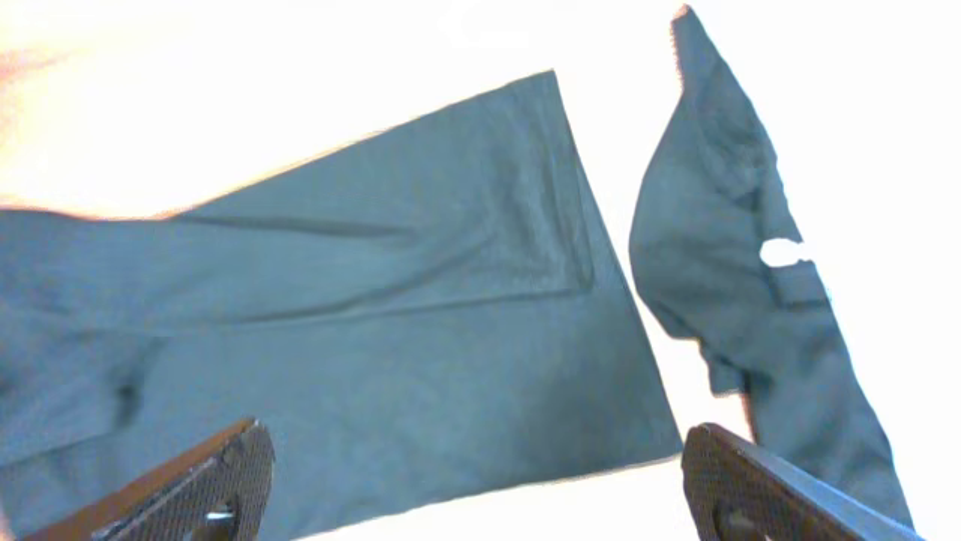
**Figure out whether the dark cloth at pixel column 748, row 307 lies left or right of the hand.**
The answer is right.

**Tell me the along-axis distance from the gripper's tips to the dark cloth at pixel column 748, row 307. Roughly is fine.**
22 cm or so.

